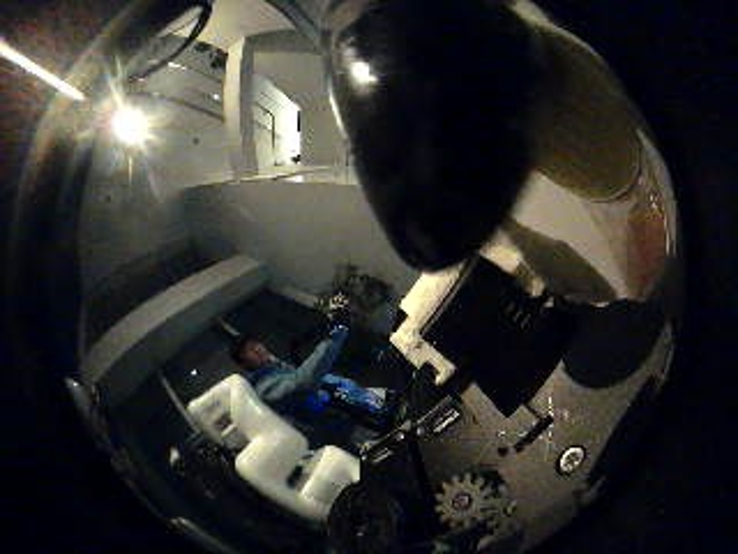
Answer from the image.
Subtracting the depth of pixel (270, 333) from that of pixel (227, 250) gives 0.76 metres.
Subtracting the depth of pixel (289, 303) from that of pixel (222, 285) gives -0.71 metres.
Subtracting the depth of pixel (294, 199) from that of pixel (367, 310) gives 0.36 metres.
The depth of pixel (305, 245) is 2.30 metres.
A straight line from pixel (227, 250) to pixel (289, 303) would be 1.93 metres long.
